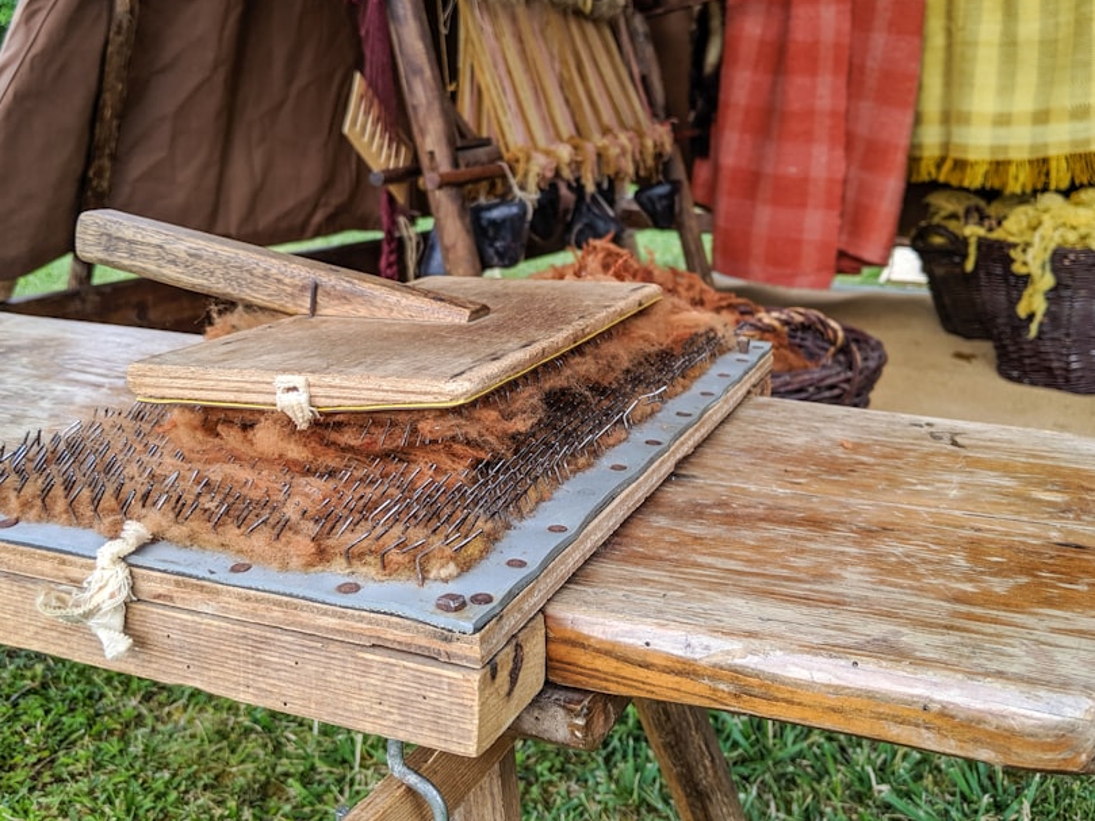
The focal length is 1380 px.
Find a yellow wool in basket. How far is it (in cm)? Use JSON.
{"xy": [1084, 233], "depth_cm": 211.1}
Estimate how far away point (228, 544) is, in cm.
67.6
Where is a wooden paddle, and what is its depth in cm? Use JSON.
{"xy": [347, 323], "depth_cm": 86.1}
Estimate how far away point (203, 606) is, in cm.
66.2
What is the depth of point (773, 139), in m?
2.41
